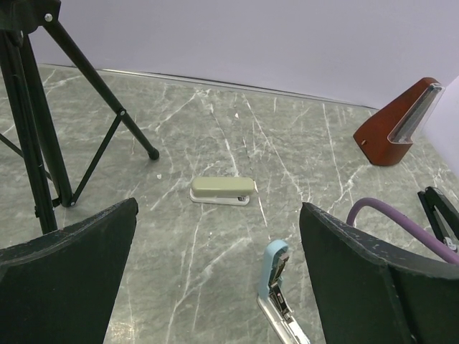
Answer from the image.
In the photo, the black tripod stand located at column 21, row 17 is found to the left of the gripper.
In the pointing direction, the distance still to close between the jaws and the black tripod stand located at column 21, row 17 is 12.9 centimetres.
